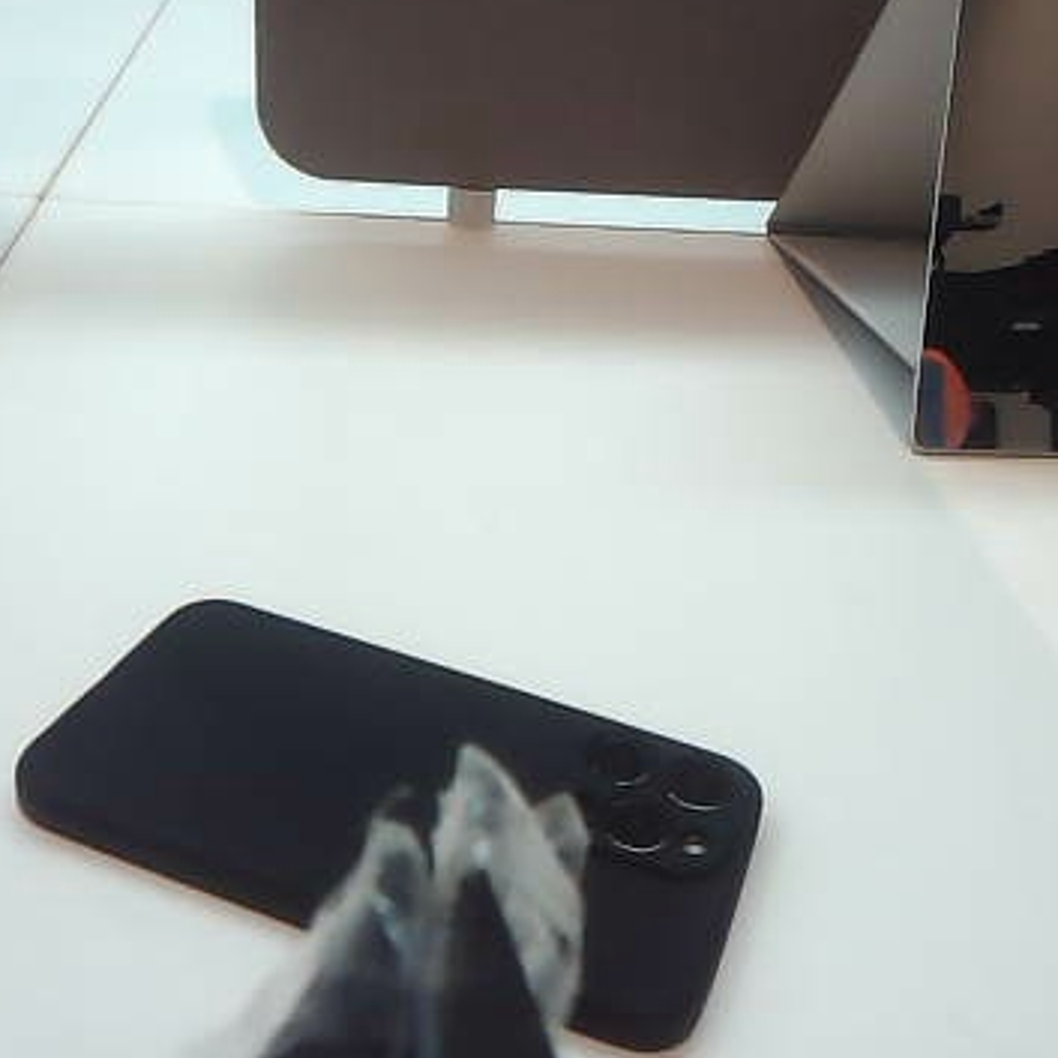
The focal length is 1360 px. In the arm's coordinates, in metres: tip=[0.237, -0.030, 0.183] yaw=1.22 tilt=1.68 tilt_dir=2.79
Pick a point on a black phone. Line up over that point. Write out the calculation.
Black phone: pixel (271, 774)
Spot straight below the gripper: below the picture
Error right in the picture ≈ -0.052 m
Error up in the picture ≈ 0.182 m
Picture right, in the arm's axes = (cos(yaw), sin(yaw)) = (cos(1.22), sin(1.22)) = (0.344, 0.939)
Picture up, in the arm's axes = (-sin(yaw), cos(yaw)) = (-0.939, 0.344)
Move = error right * picture right + error up * picture up = -0.052 * (0.344, 0.939) + 0.182 * (-0.939, 0.344) = (-0.189, 0.014) m
Target = tip + move = (0.237, -0.030) + (-0.189, 0.014) = (0.048, -0.016) m
Distance to move = sqrt((-0.189)^2 + 0.014^2) = 0.190 m
Lined up before moving (within 0.02 m)? 0.190 >= 0.02, so no
